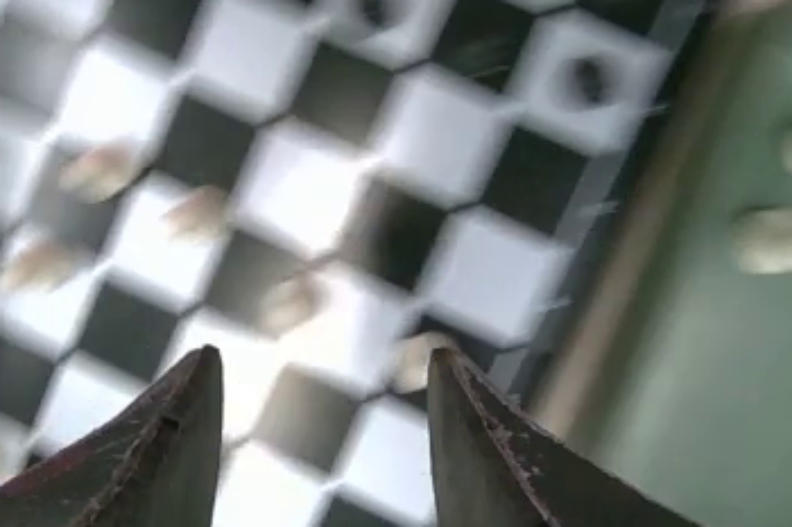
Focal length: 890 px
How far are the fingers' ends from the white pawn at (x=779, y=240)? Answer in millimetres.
Roughly 180 mm.
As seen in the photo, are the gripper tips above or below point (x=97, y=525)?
In the photo, the gripper tips are above point (x=97, y=525).
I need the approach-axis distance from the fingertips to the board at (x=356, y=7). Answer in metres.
Still 0.145 m.
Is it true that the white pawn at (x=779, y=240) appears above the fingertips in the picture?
Yes.
